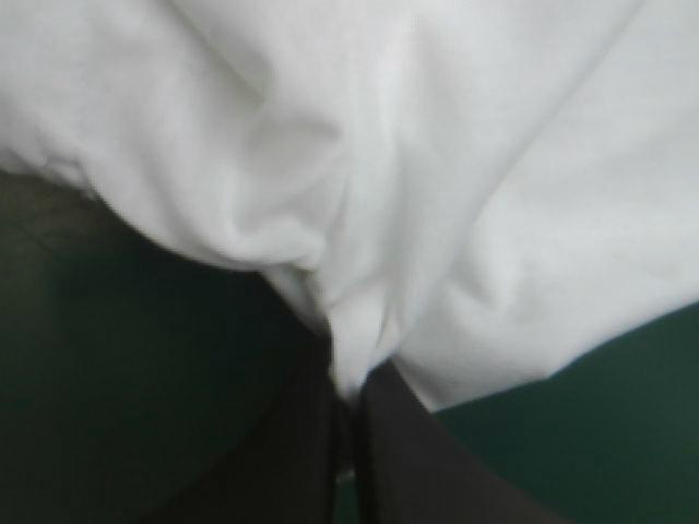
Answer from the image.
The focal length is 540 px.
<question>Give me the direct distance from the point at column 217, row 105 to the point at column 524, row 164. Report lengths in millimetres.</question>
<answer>64 mm</answer>
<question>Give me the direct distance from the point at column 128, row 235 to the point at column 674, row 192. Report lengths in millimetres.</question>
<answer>116 mm</answer>
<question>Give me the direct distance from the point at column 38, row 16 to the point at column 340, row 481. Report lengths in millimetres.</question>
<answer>113 mm</answer>
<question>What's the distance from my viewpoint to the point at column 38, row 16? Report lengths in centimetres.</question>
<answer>9.1 cm</answer>
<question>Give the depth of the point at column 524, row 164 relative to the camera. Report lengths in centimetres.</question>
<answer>11.4 cm</answer>
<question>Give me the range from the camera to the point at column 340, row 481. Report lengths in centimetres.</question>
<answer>12.8 cm</answer>
